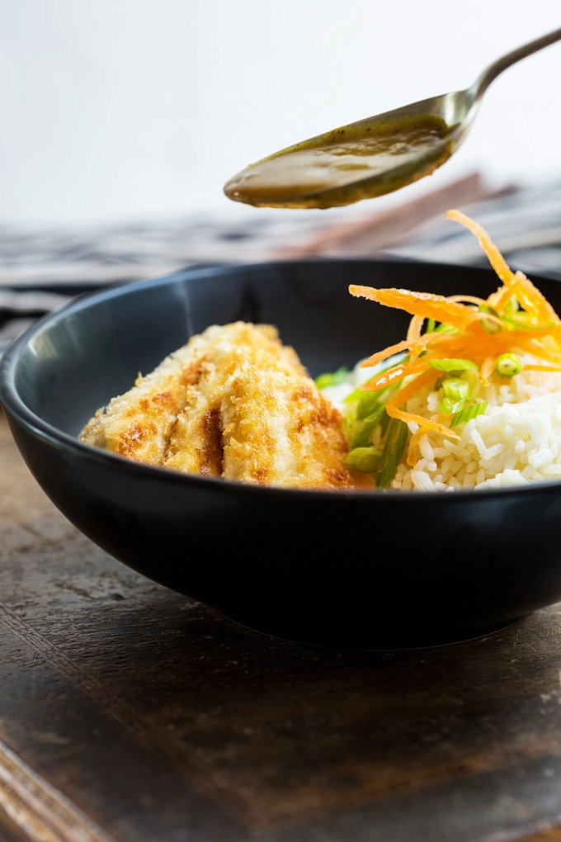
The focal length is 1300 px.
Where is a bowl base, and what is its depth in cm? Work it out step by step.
Location: (370, 634)
Endpoints: (219, 612), (524, 619)
Apparent size = sqrt((524 - 219)^2 + (619 - 612)^2) = 305 px
True size ≈ 8.8 cm
Depth = focal length * true size / apparent size = 1300 * 8.8 / 305 = 37.5 cm
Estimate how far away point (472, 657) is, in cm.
37.8
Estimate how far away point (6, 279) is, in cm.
64.9
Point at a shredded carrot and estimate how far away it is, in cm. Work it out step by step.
Location: (484, 245)
Endpoints: (454, 210), (512, 280)
Apparent size = sqrt((512 - 454)^2 + (280 - 210)^2) = 91 px
True size ≈ 3.2 cm
Depth = focal length * true size / apparent size = 1300 * 3.2 / 91 = 45.7 cm
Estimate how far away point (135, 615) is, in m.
0.407
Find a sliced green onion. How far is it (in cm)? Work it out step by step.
Location: (392, 451)
Endpoints: (381, 488), (400, 418)
Apparent size = sqrt((400 - 381)^2 + (488 - 418)^2) = 73 px
True size ≈ 2.4 cm
Depth = focal length * true size / apparent size = 1300 * 2.4 / 73 = 42.7 cm
